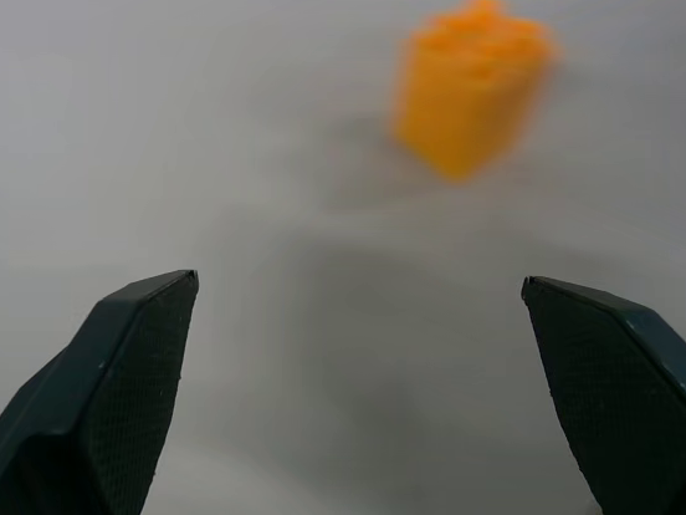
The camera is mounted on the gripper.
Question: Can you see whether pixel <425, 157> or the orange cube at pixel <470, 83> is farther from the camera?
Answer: pixel <425, 157>

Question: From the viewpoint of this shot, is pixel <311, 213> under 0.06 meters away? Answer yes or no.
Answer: no

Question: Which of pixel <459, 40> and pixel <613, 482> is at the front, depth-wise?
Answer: pixel <613, 482>

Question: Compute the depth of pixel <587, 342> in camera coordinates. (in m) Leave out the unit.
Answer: 0.081

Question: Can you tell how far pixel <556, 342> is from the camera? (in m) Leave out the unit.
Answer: 0.092

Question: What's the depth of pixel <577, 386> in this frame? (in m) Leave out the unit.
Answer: 0.083

